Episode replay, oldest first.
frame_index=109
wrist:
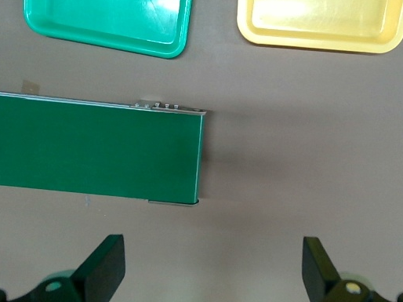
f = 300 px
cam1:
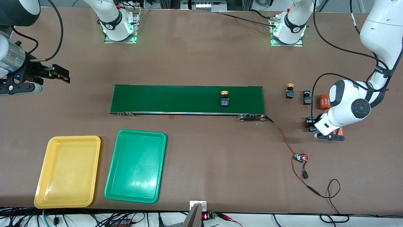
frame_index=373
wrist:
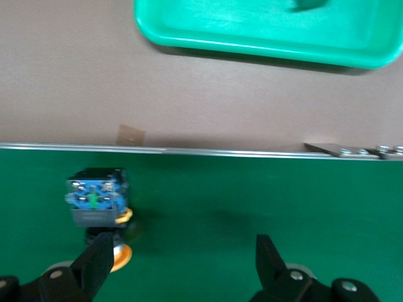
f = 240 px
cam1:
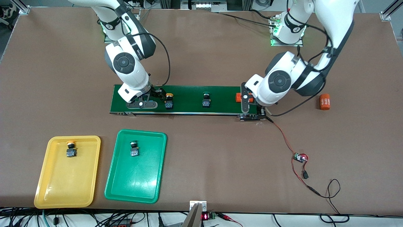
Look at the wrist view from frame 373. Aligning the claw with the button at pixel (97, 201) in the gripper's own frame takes 6.6 centimetres left and 2.2 centimetres up.
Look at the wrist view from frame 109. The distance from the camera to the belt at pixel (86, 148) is 47.3 centimetres.
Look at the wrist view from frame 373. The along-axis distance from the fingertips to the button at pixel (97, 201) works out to 1.7 centimetres.
